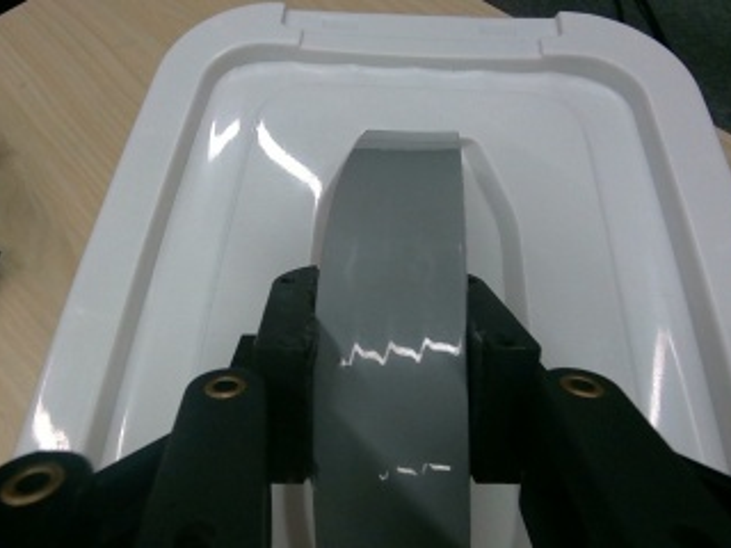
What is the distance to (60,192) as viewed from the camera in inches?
11.96

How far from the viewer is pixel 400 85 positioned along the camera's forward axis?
0.176 meters

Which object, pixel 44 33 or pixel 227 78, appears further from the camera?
pixel 44 33

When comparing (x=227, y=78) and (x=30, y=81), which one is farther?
(x=30, y=81)

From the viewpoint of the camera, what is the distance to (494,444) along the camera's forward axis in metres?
0.078

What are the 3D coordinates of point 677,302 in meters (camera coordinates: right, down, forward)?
(0.078, 0.007, 0.130)

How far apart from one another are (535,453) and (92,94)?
1.254 ft

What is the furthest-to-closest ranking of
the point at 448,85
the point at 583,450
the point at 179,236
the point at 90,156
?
the point at 90,156 → the point at 448,85 → the point at 179,236 → the point at 583,450

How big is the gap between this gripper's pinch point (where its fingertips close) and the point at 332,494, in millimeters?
47

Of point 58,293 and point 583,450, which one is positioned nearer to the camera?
point 583,450

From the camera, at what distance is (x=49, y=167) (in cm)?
31.3

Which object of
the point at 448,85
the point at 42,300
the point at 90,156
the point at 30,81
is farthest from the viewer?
the point at 30,81

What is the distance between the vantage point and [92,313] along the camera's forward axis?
0.385 ft

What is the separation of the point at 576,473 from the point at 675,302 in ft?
0.303

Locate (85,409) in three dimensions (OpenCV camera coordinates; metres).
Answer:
(-0.059, 0.029, 0.101)

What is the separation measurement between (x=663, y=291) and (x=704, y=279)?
1.2 centimetres

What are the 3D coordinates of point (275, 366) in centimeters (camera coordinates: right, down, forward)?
(-1.3, 1.4, 7.3)

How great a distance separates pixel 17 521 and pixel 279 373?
0.035m

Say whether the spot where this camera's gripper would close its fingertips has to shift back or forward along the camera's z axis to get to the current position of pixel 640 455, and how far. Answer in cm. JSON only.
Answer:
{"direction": "back", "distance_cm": 5.5}

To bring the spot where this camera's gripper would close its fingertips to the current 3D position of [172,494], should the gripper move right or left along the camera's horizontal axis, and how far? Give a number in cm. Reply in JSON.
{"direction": "left", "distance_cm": 2.0}

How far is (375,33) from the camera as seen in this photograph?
180mm

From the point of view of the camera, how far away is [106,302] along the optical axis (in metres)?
0.120

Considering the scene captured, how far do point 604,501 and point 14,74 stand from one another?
1.484ft

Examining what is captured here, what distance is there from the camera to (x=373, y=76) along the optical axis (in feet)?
0.585

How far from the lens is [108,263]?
128mm

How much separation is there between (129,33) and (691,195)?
1.295ft

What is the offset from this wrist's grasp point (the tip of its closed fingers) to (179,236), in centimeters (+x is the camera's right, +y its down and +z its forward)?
(-5.8, -1.8, 3.7)
